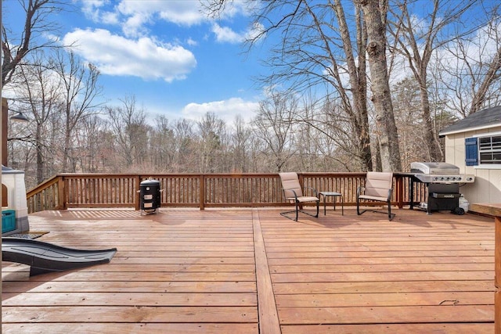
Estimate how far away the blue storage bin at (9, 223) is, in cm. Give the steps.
Endpoints: (8, 209), (8, 232)
True size ≈ 34.0 cm
Size in pixels = 232 − 209 = 23 px
Focal length ≈ 240 px
Distance = focal length × true size ÷ size in pixels = 240 × 34.0 ÷ 23 = 354.8 cm
